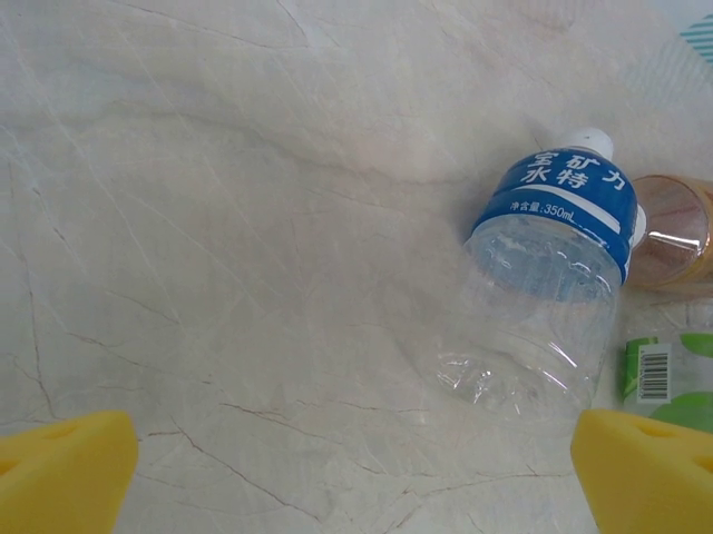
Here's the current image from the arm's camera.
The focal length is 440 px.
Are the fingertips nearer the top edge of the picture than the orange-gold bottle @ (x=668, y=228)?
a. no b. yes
a

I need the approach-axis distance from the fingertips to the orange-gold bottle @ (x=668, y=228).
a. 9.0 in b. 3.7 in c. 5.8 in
c

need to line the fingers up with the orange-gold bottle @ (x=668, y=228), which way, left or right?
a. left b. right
b

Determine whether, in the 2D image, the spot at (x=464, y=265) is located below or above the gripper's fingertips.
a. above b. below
a

